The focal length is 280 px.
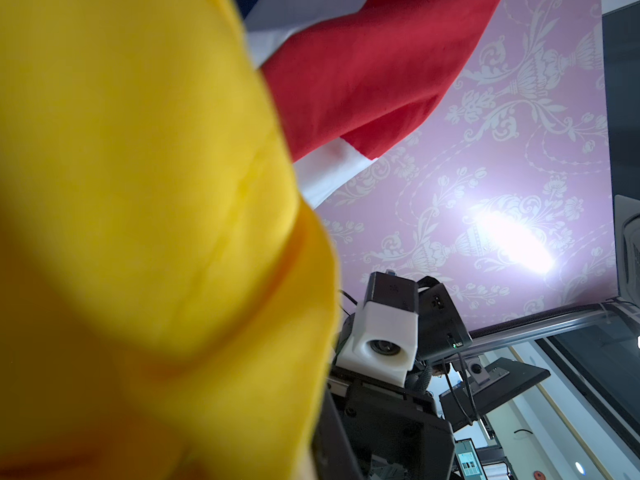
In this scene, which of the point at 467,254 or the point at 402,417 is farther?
the point at 467,254

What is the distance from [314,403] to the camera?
0.075 meters

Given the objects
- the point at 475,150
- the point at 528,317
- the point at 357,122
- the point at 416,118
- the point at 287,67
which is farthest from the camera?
the point at 528,317

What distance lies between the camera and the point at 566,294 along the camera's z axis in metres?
0.711

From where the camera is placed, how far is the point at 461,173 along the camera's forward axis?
2.024ft

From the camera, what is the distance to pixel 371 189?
63.8cm

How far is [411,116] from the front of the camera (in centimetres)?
18.0

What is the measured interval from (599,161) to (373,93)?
0.705m

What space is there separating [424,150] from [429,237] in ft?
0.621

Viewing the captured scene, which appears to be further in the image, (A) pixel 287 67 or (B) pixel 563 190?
(B) pixel 563 190

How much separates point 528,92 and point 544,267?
0.377 m

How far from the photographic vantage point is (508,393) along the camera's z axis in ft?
1.994

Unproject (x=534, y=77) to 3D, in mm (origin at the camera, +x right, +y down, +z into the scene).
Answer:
(408, -291, 547)

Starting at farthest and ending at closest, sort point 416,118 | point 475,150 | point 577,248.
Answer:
point 577,248 > point 475,150 > point 416,118

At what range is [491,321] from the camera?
75.0 centimetres

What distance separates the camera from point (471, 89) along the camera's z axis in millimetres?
557

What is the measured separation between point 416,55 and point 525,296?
757 millimetres

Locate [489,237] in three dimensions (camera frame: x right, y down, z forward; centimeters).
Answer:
(39.3, -0.6, 66.7)

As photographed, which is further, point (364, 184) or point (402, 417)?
point (364, 184)

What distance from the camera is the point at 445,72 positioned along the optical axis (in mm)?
170

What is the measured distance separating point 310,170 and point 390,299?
90 mm

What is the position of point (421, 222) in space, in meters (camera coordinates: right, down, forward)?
(0.236, -0.038, 0.661)

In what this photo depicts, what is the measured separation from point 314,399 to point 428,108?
0.176 metres
